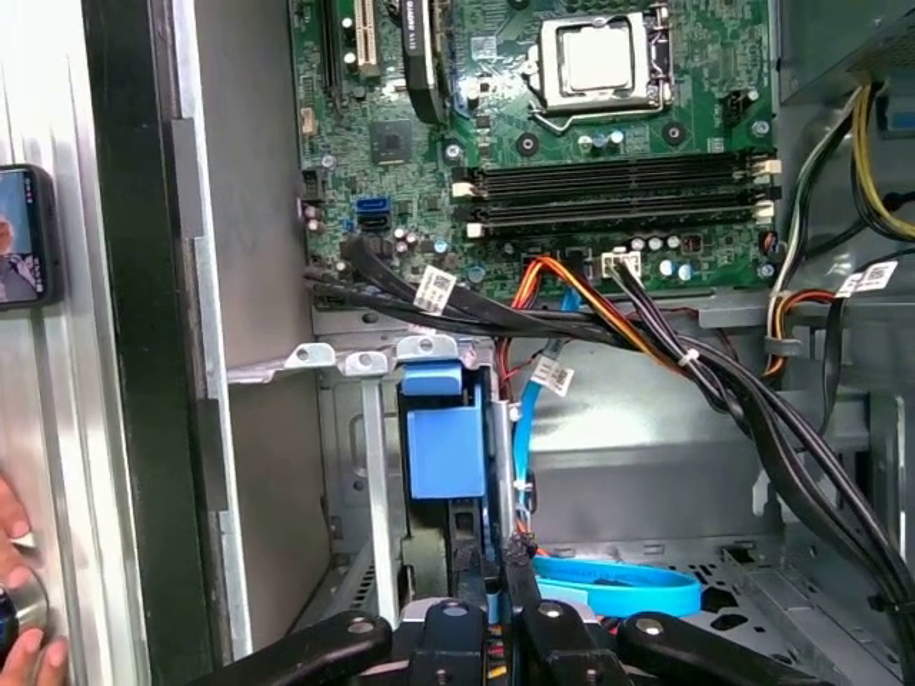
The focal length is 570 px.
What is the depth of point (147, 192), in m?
0.14
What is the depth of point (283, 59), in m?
0.29
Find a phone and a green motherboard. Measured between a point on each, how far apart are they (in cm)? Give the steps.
Phone: pixel (30, 263), depth ≈ 31.6 cm
Green motherboard: pixel (366, 143), depth ≈ 29.7 cm
Gap across the image ≈ 20.3 cm
Depth gap = 31.6 - 29.7 = 1.9 cm
Total distance = √(gap across the image² + depth gap²) = √(20.3² + 1.9²) = 20.4 cm
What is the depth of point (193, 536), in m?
0.15
